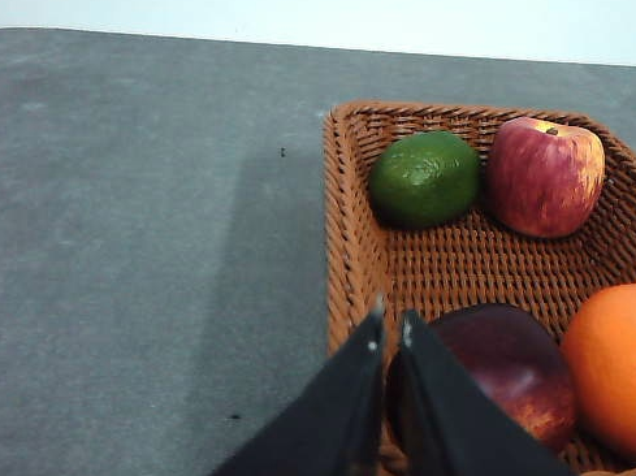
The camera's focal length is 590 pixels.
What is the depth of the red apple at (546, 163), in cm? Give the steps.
Physical span ~ 7.0 cm
Edge pixels: (532, 236), (554, 123)
Span in the image = sqrt((554 - 532)**2 + (236 - 123)**2) = 115 px
Distance = focal length * physical span / span in the image = 590 * 7.0 / 115 = 35.9 cm
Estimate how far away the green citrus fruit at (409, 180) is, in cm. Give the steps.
Physical span ~ 6.9 cm
Edge pixels: (370, 180), (479, 180)
Span in the image = 479 - 370 = 109 px
Distance = focal length * physical span / span in the image = 590 * 6.9 / 109 = 37.3 cm
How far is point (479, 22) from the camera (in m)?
0.717
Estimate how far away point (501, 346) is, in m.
0.209
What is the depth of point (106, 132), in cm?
47.1
